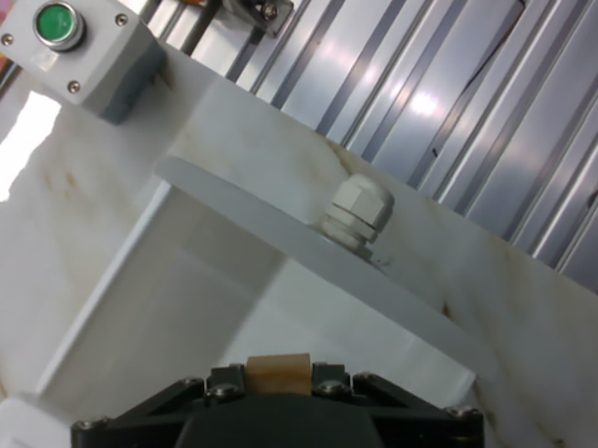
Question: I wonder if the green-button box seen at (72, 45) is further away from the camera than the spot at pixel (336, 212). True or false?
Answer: true

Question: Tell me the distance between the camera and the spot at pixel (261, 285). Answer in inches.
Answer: 12.3 inches

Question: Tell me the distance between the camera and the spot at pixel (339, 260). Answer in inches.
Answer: 9.2 inches

